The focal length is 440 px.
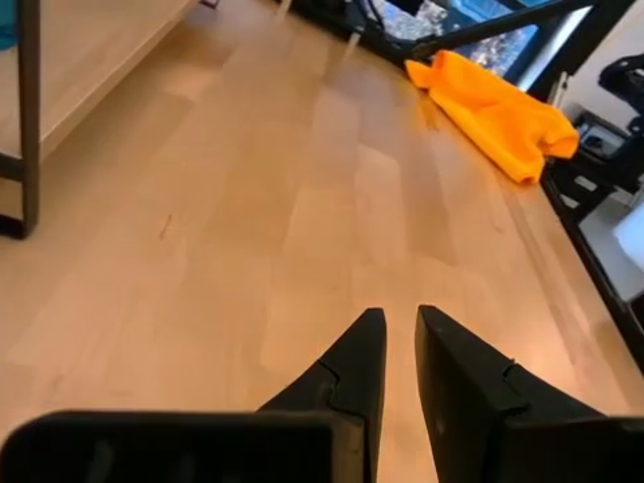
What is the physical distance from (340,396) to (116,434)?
31 mm

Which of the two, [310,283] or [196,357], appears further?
[310,283]

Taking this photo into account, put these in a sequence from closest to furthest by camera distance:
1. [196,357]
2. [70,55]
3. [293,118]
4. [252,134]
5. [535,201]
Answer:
1. [196,357]
2. [70,55]
3. [252,134]
4. [293,118]
5. [535,201]

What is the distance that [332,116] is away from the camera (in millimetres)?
442

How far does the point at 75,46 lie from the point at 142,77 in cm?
9.5

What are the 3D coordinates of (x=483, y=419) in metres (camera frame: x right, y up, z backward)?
(0.022, -0.024, -0.057)

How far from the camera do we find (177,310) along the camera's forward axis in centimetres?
21.4

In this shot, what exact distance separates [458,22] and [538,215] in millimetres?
348

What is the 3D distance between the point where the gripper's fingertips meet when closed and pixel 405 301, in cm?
18.7

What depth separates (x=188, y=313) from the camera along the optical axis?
0.705ft

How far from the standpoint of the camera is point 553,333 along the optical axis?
0.34m

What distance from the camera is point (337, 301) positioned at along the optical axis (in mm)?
263

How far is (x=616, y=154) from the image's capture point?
755mm

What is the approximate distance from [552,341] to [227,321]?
10.15 inches

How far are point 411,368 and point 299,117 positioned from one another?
0.849ft

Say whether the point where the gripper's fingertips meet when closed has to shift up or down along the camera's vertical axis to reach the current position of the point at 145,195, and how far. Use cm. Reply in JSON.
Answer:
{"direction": "up", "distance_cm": 4.7}

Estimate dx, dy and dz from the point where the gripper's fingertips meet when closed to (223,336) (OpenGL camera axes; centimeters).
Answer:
(-6.6, -2.6, -10.6)

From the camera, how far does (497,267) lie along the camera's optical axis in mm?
374

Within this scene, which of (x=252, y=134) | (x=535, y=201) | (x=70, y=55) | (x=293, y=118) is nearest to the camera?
(x=70, y=55)

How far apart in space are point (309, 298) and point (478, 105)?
1.731 ft

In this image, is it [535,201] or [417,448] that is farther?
[535,201]

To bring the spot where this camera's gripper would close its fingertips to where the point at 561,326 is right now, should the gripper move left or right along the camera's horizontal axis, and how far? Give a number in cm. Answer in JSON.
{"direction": "right", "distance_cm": 18.5}

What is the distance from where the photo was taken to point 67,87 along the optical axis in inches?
8.72

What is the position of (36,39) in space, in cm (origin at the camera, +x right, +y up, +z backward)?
(-9.6, 6.8, -15.3)

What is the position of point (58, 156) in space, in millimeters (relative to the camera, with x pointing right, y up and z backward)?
(-145, 47, -251)

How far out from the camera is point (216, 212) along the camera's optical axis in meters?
0.27

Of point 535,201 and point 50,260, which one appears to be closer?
point 50,260
